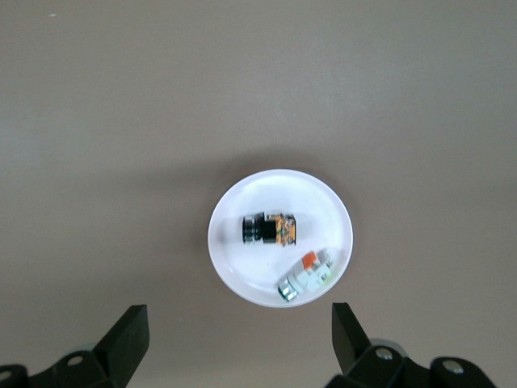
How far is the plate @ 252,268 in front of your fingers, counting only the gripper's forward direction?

255mm

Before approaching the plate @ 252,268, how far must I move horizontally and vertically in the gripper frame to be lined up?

right 2mm, down 70mm

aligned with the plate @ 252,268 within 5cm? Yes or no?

no

